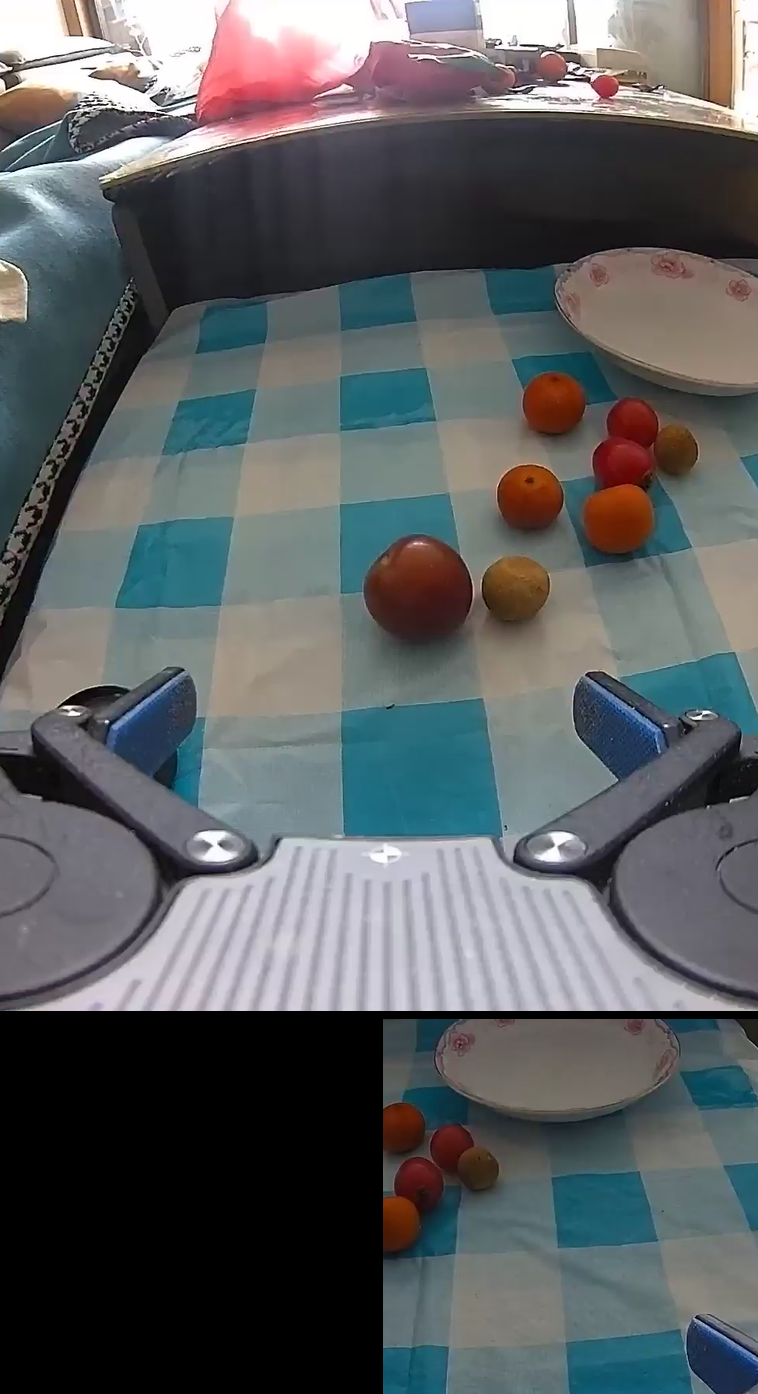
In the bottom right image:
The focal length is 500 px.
Q: Would you say the small tan fruit seen at (x=478, y=1168) sits under 0.42 metres away from the camera?
A: Yes
Q: If I'm looking through this camera, how far away is the point at (x=691, y=1182)?
A: 0.298 metres, roughly.
Q: Can you tell how far the checked cloth seen at (x=597, y=1261) is from the camera?
A: 0.261 metres from the camera.
Q: between the point at (x=527, y=1059) and the point at (x=426, y=1174) which is further from camera
A: The point at (x=527, y=1059) sits farther back.
Q: Ranking the point at (x=465, y=1349) and the point at (x=673, y=1224) by distance from the camera, which comes out farther?
A: That's the point at (x=673, y=1224).
